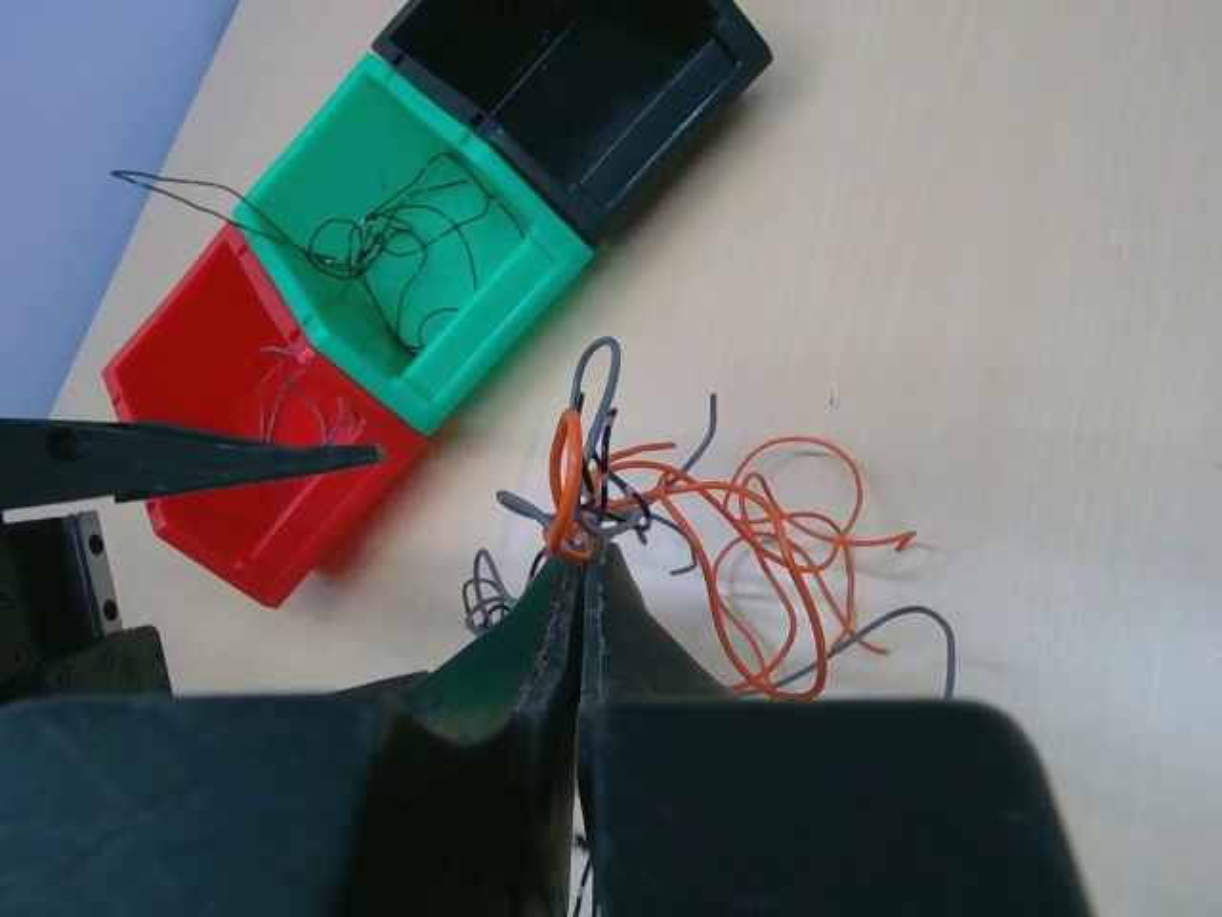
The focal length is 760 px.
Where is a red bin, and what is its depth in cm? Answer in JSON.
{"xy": [222, 362], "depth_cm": 45.2}
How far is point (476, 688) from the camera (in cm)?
7.8
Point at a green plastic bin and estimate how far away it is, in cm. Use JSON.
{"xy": [413, 256], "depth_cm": 45.4}
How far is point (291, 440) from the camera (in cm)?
45.3
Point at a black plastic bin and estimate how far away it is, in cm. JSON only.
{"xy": [592, 94], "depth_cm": 42.5}
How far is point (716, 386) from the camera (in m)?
0.33
